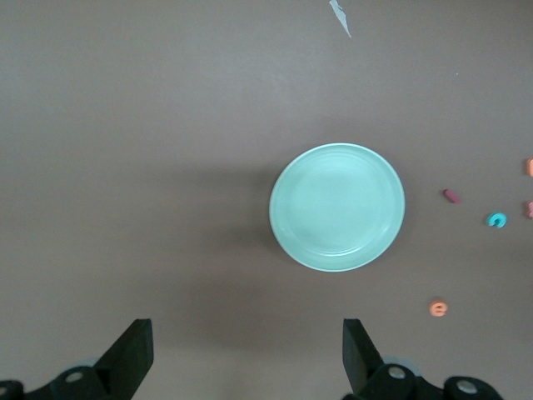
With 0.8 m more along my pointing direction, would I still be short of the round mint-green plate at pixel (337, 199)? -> No.
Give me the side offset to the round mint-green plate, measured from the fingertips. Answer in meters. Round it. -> 0.11 right
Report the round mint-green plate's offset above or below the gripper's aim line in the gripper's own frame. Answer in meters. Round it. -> 0.04 up
